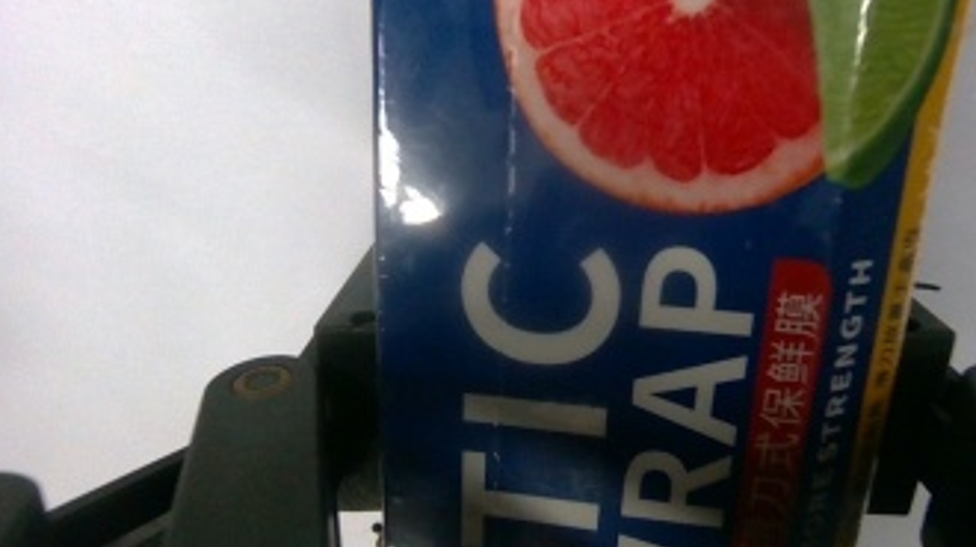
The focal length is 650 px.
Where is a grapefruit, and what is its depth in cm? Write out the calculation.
Pixel: (658, 34)
Opposite edges: (504, 48), (811, 48)
Span in the image = 811 - 504 = 307 px
Physical span ~ 2.8 cm
Depth = focal length * physical span / span in the image = 650 * 2.8 / 307 = 5.9 cm
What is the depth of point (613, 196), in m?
0.064
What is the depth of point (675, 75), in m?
0.060
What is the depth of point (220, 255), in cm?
13.0
